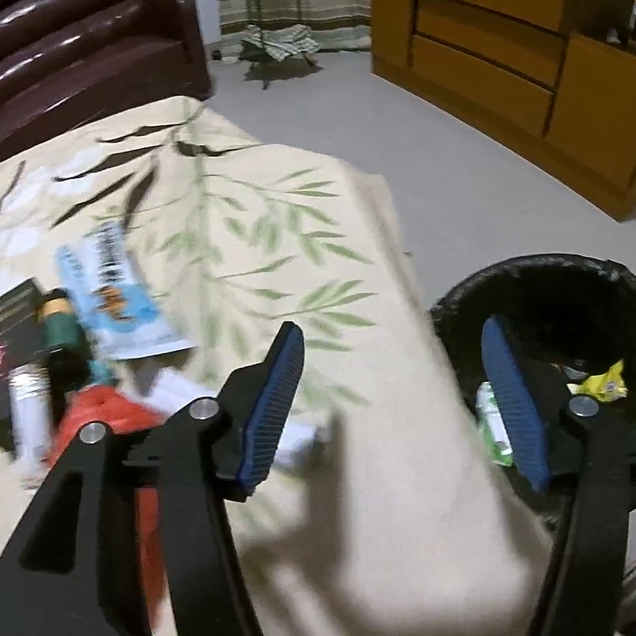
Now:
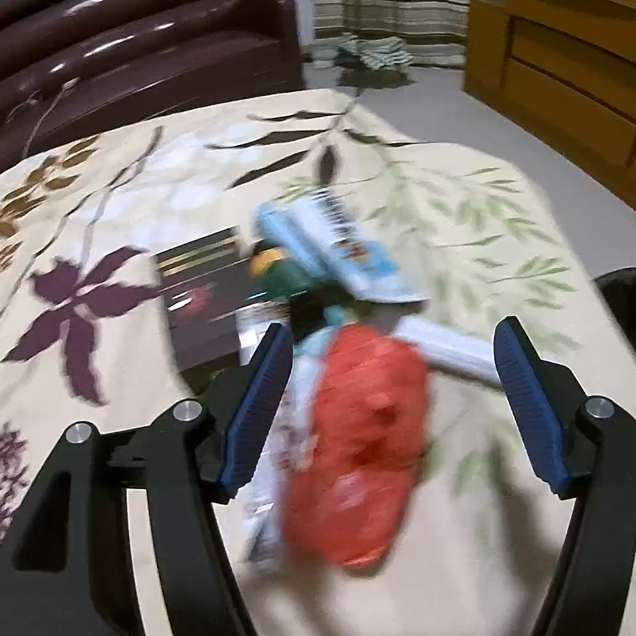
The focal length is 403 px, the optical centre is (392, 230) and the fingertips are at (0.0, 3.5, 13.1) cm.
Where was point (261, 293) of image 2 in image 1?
[37, 352]
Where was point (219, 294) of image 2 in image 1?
[10, 353]
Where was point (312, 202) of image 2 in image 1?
[95, 241]
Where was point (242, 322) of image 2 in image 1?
[13, 385]
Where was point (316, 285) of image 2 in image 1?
[75, 340]
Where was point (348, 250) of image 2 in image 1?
[103, 299]
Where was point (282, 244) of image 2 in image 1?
[69, 292]
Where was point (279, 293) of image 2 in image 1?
[43, 352]
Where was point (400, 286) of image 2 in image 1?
[157, 335]
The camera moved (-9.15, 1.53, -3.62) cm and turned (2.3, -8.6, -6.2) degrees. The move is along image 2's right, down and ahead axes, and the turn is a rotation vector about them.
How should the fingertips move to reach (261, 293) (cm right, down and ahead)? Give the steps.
Same point in image 1: (37, 352)
Lens distortion: too large to triangulate
Depth by eye ≈ 19.0 cm
Right of the camera ≈ -6.5 cm
Down from the camera ≈ 3.1 cm
Offset = (right, down, depth) - fingertips = (-6.5, 3.1, 19.0) - (0.0, 3.5, 13.1) = (-6.5, -0.4, 5.9) cm
Between the fingers? no
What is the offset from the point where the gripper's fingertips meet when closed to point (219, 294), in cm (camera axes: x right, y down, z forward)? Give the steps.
Same point in image 1: (10, 353)
Lens distortion: too large to triangulate
Depth by eye ≈ 18.8 cm
Right of the camera ≈ -8.7 cm
Down from the camera ≈ 3.2 cm
Offset = (right, down, depth) - fingertips = (-8.7, 3.2, 18.8) - (0.0, 3.5, 13.1) = (-8.7, -0.3, 5.7) cm
Between the fingers? no
